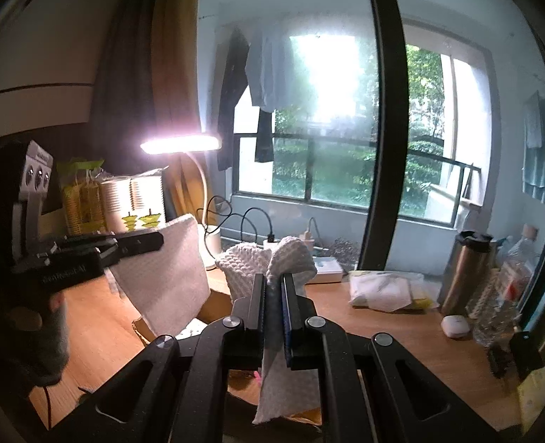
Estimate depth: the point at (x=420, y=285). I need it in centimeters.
35.1 centimeters.
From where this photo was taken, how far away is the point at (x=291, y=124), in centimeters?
54.2 centimeters.
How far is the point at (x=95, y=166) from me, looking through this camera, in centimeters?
34.9 centimeters.
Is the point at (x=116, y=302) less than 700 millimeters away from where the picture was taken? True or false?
True.
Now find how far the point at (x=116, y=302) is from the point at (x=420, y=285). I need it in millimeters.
599 millimeters.
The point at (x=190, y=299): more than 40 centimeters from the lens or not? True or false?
False.
